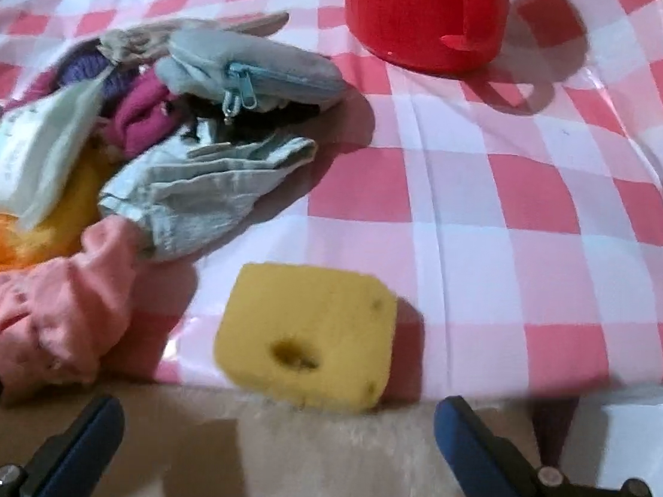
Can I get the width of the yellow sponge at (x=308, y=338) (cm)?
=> The yellow sponge at (x=308, y=338): about 6.7 centimeters.
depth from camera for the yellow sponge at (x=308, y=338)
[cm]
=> Depth: 13.5 centimeters.
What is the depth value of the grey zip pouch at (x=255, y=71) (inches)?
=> 5.9 inches, roughly.
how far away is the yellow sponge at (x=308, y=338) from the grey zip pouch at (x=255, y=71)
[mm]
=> I get 123 millimeters.
